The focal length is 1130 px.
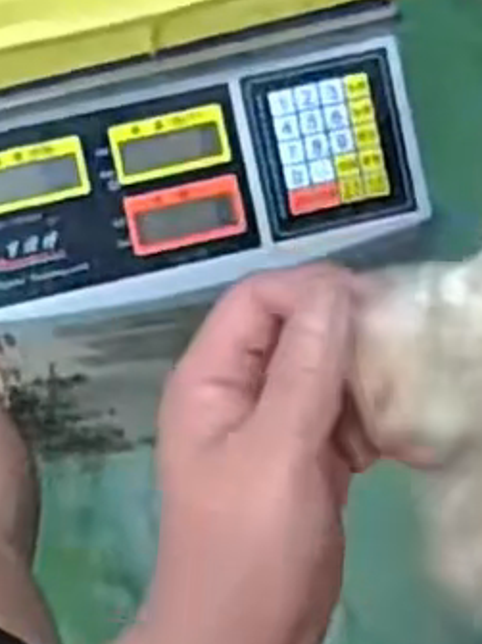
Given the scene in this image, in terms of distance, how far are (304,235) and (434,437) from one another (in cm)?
25.5

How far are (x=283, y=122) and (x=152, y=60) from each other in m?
0.08

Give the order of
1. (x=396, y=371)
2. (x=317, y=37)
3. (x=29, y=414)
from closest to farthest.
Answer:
(x=396, y=371), (x=317, y=37), (x=29, y=414)

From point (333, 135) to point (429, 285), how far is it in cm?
24.6

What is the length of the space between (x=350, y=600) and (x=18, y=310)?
43.5 centimetres

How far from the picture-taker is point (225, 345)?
1.244ft

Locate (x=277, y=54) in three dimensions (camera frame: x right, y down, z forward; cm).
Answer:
(2.0, -14.1, 59.0)

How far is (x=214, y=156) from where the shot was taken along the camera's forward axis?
1.982ft

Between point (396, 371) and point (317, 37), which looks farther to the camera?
point (317, 37)

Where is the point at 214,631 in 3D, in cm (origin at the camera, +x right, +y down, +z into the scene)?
(-0.8, 9.2, 35.8)

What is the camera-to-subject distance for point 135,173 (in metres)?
0.60

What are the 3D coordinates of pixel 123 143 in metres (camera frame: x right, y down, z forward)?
(-0.062, -0.095, 0.597)

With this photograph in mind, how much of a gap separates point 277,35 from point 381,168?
93 millimetres

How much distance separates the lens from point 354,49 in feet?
1.95

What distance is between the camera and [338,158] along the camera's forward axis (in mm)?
610

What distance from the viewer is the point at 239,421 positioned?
374 mm

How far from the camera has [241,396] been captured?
0.38 m

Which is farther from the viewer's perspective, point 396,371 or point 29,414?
point 29,414

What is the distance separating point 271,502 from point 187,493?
3.0 centimetres

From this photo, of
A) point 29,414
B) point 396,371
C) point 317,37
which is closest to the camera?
point 396,371

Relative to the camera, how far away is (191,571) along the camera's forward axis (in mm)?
361

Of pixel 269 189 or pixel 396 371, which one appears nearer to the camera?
pixel 396 371

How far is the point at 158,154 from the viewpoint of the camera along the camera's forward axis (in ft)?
1.98
